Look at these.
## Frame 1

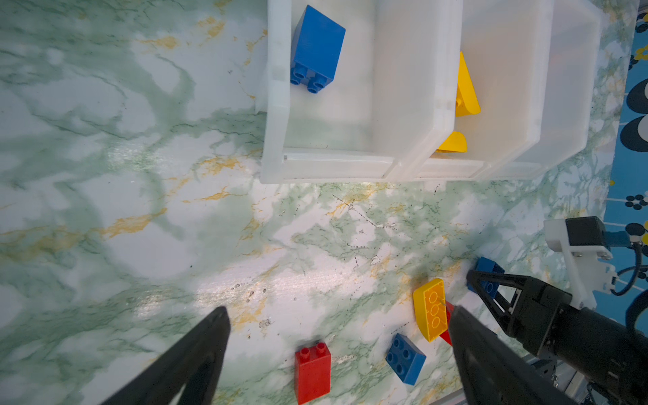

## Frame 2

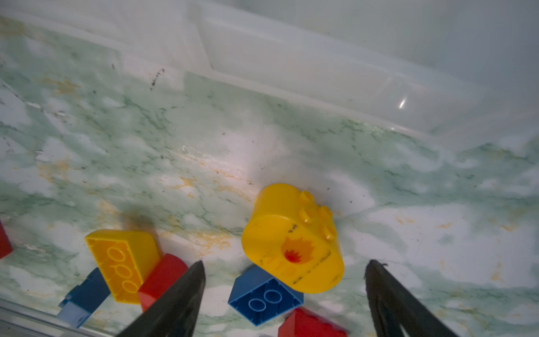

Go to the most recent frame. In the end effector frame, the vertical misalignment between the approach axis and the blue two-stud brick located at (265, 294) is 52 millimeters down.
